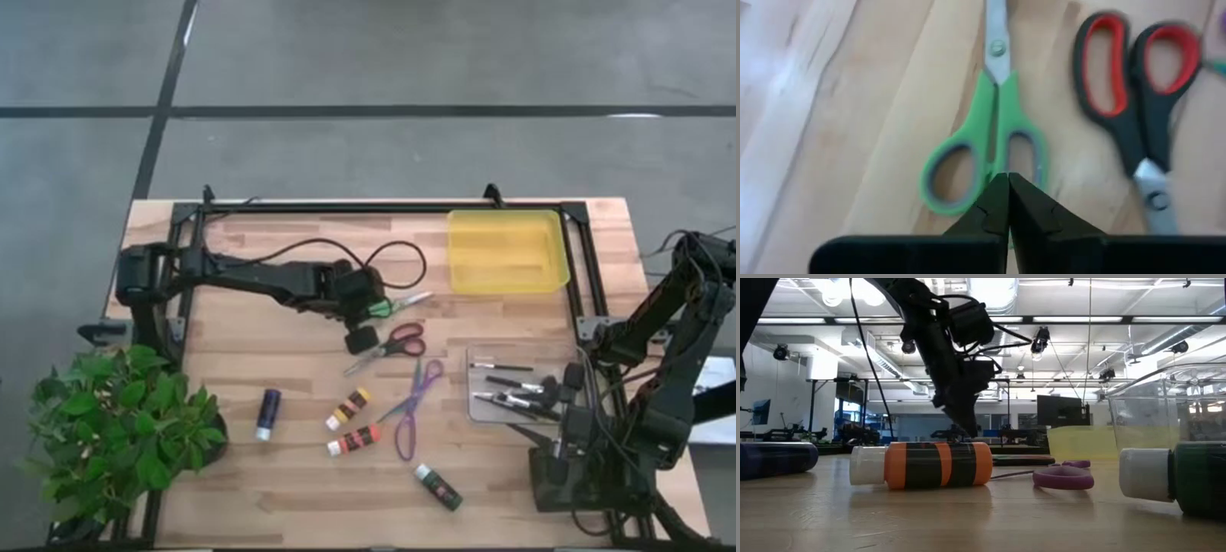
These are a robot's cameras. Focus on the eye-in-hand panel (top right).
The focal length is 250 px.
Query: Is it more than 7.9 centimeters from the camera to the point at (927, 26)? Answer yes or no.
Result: yes
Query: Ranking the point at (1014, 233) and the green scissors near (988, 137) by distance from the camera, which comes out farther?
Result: the green scissors near (988, 137)
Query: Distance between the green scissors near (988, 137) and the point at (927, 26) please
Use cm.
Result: 8.8 centimeters
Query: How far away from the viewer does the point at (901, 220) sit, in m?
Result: 0.153 meters
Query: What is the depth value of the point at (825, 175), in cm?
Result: 16.0 centimeters
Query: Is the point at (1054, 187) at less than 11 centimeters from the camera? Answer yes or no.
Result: no
